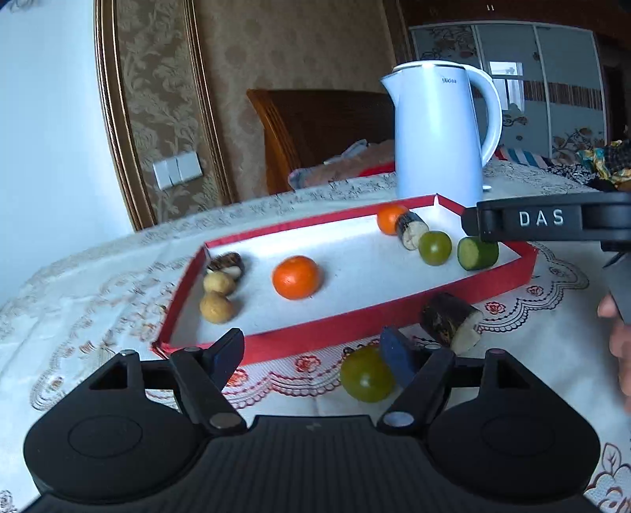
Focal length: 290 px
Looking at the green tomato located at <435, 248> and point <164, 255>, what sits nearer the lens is the green tomato located at <435, 248>.
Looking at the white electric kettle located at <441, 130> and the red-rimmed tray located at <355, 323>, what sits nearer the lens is the red-rimmed tray.
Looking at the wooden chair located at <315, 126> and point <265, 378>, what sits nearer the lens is point <265, 378>.
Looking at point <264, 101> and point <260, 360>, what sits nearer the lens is point <260, 360>.
